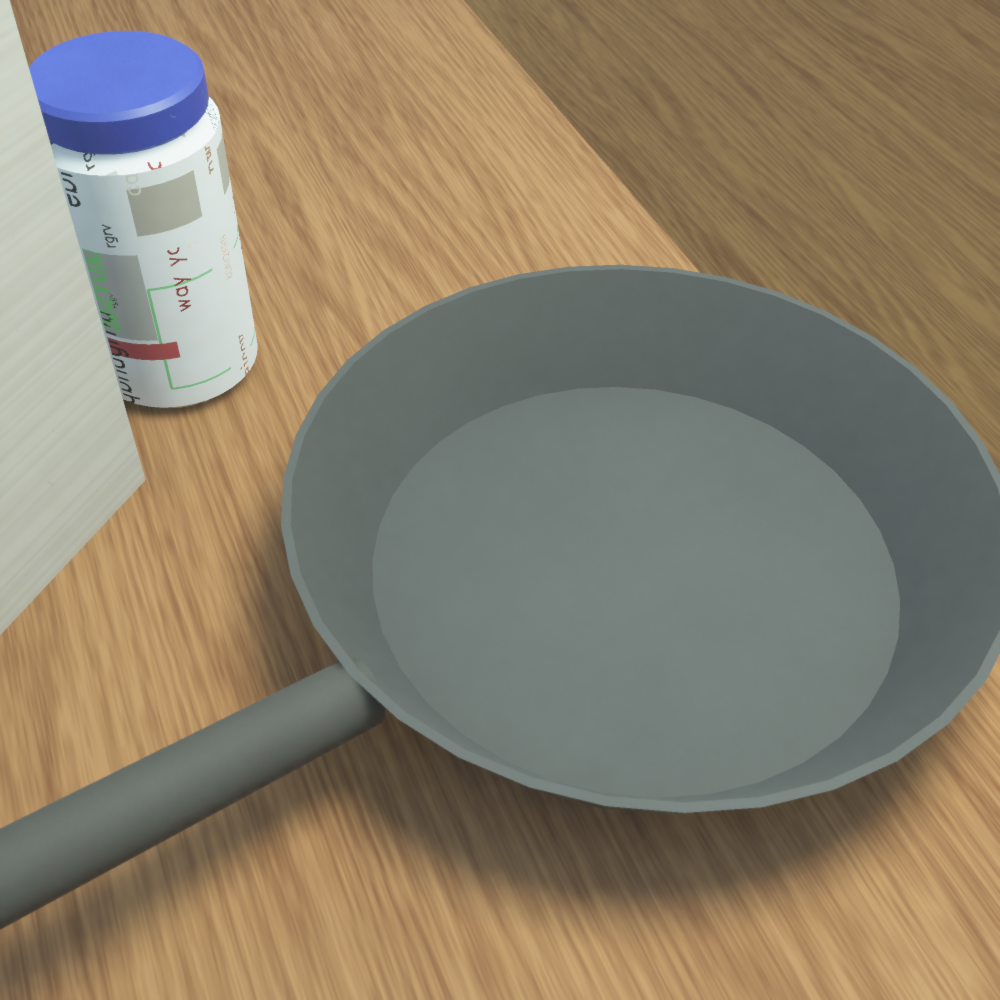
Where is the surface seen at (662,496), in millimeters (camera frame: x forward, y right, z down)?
(453, 61, -1)

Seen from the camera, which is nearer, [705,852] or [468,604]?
[705,852]

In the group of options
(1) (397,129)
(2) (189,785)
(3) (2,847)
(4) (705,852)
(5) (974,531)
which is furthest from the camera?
(1) (397,129)

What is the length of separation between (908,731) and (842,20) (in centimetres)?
232.8

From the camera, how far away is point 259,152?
61.5cm

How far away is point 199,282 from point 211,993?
0.802 feet

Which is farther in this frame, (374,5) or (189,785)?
(374,5)

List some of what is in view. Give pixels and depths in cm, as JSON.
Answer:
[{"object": "jar", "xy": [151, 212], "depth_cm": 41.4}]

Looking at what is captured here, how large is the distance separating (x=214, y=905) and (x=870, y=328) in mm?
1549

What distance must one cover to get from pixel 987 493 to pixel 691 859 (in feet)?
0.522

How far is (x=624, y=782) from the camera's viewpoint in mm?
371

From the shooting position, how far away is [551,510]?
44.7 cm

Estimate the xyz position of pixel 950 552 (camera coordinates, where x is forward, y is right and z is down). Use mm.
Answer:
(409, 152, 18)

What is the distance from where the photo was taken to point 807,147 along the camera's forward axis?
2.049 metres

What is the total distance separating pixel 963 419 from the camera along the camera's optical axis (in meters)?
0.424

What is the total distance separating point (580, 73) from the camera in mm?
2206

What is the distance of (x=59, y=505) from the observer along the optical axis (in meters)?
0.415

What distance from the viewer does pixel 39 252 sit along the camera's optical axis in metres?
0.365
